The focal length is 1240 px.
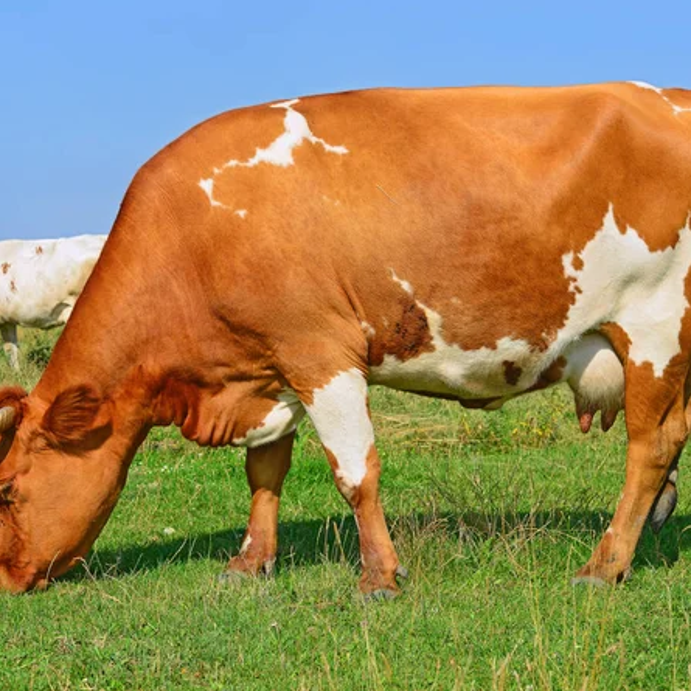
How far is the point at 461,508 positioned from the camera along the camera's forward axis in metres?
7.64

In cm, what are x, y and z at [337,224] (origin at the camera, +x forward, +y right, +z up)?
(635, -4, 62)

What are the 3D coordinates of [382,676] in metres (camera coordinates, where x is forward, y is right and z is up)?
(4.74, 0.14, -1.25)

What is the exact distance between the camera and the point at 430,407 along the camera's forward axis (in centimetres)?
1244

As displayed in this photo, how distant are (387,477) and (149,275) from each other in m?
3.72

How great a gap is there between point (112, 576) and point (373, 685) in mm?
2341

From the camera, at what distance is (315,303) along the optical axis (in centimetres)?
633

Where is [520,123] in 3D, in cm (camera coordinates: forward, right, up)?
(662, 94, 119)

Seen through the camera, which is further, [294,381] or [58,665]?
[294,381]

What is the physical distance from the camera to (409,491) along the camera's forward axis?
910 cm

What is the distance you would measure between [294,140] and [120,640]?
8.81 feet

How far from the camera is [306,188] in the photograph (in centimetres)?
638

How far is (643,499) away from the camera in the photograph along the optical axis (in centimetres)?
678

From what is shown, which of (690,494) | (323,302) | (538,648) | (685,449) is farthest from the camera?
(685,449)

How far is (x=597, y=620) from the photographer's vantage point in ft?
18.7

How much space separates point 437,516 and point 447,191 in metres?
2.09

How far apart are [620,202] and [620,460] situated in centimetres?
409

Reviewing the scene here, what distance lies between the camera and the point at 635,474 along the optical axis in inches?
266

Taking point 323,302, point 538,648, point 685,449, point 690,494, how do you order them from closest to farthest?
point 538,648 < point 323,302 < point 690,494 < point 685,449

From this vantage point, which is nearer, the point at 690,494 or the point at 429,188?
the point at 429,188

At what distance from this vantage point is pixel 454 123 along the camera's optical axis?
6.59 meters

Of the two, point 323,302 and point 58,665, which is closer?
point 58,665

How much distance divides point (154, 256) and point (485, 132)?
74.1 inches
